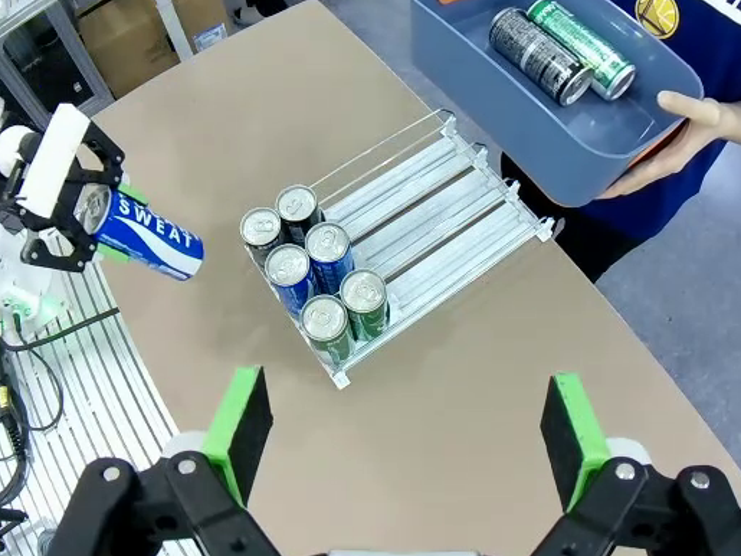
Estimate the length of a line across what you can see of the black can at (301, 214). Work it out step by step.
True size ≈ 4.8 cm
Endpoints: (282, 222), (318, 207)
Size in pixels = √((318 − 282)² + (222 − 207)²) = 39 px
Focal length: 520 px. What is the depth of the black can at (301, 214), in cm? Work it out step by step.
Depth = focal length × true size ÷ size in pixels = 520 × 4.8 ÷ 39 = 64.0 cm
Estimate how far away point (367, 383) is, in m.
0.660
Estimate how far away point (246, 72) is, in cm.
89.5
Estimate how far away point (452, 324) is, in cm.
69.4
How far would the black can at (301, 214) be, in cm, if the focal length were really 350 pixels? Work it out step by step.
Depth = focal length × true size ÷ size in pixels = 350 × 4.8 ÷ 39 = 43.1 cm
